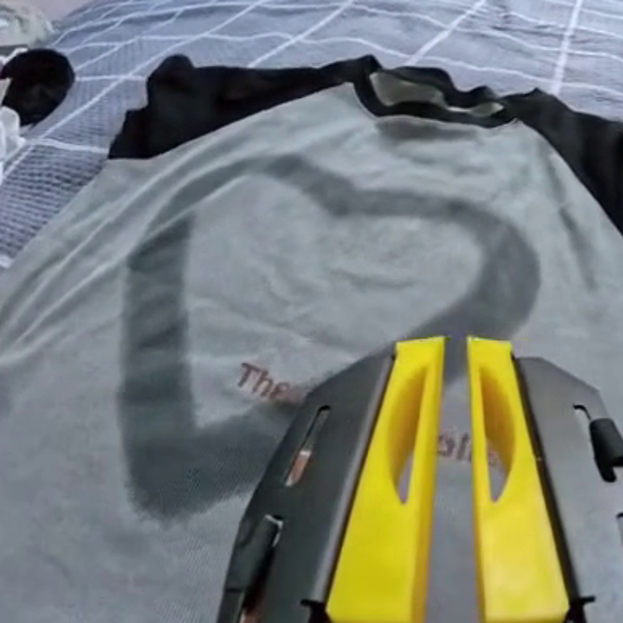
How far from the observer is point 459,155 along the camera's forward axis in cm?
39.5

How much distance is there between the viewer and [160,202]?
1.318 ft

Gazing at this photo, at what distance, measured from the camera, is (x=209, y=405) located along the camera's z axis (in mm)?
270

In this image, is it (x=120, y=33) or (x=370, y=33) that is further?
(x=120, y=33)

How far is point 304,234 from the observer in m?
0.354

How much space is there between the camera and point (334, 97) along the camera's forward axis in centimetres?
48.3

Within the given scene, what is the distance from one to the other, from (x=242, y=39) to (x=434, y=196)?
0.522 metres

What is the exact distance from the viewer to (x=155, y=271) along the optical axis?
1.141ft

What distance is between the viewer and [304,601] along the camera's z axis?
0.205ft

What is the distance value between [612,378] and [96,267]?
0.387 meters

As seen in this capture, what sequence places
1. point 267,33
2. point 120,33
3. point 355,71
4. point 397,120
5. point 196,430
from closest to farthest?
point 196,430 < point 397,120 < point 355,71 < point 267,33 < point 120,33

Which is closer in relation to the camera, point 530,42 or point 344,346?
point 344,346

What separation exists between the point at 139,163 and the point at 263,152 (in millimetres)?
130

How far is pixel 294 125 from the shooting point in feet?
1.498

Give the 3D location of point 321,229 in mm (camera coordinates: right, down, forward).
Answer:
(7, -63, 355)

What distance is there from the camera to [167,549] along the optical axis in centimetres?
21.8

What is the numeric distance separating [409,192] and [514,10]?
0.689m

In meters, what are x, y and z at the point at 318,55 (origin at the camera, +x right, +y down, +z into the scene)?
(-0.011, -0.356, 0.596)

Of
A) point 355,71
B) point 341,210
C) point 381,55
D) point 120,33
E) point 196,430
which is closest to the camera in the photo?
point 196,430

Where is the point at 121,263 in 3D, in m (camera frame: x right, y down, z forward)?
(-0.153, -0.038, 0.359)

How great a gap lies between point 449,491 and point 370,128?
365 millimetres

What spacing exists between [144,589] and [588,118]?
0.543 metres

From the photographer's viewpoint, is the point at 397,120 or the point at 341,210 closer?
the point at 341,210
